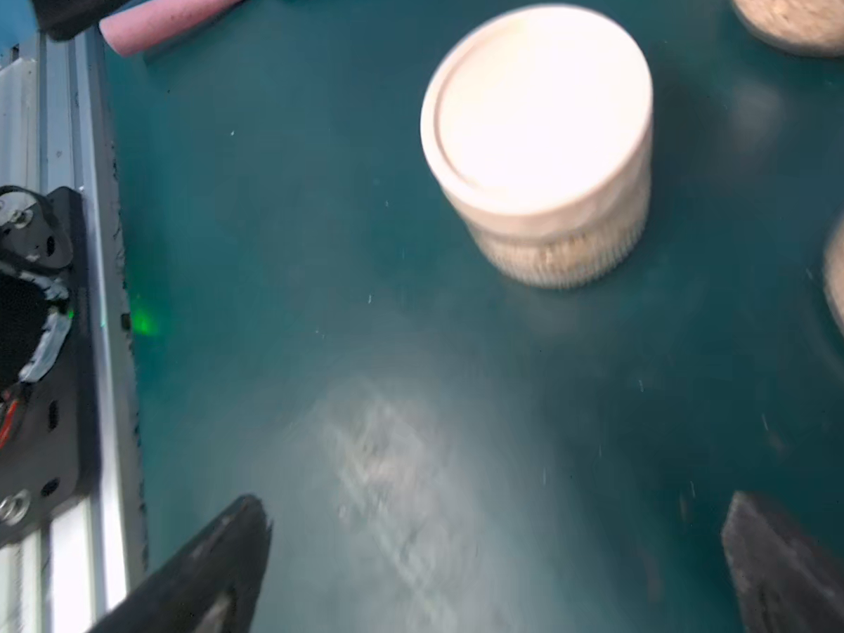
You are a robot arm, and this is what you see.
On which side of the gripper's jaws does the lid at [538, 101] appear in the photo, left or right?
right
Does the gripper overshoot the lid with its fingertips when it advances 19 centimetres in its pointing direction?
yes
